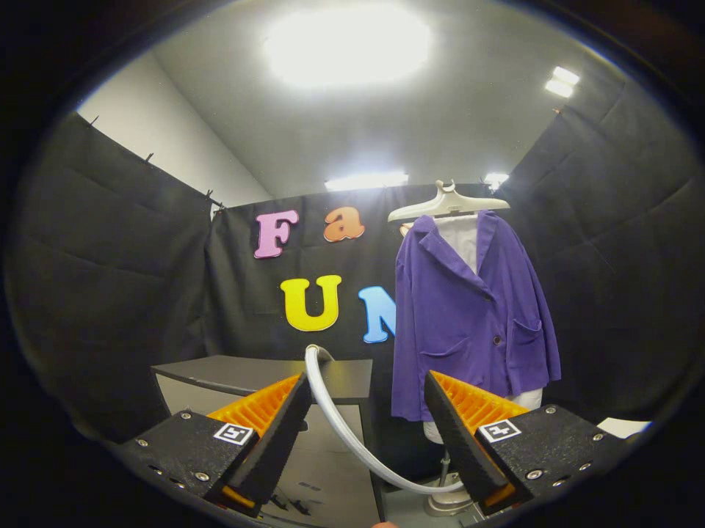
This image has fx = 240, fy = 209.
Of the purple jacket located at 468,316 and the white form located at 463,238, the camera is farther from the white form.
Of the spot at 526,298 and the spot at 510,413, the one with the larger depth is the spot at 526,298.
The z-distance from the camera to the grey tabletop located at 255,373 is 18.5 inches.
From the camera's viewpoint, the farther of the spot at 422,380 and the spot at 313,257 is the spot at 313,257.
Of the two, the spot at 385,178 and the spot at 403,344, the one nearest the camera is the spot at 403,344.
